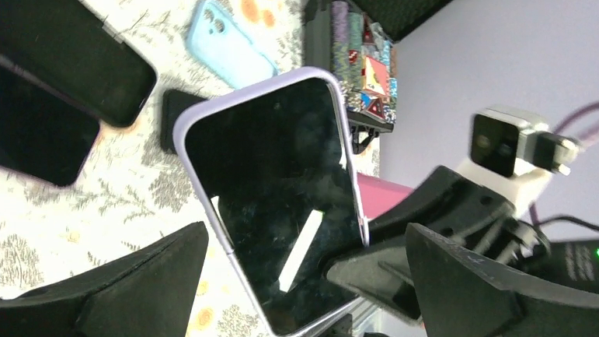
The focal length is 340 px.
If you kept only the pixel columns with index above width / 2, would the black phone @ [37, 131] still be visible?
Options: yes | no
no
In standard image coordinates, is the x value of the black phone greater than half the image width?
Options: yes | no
no
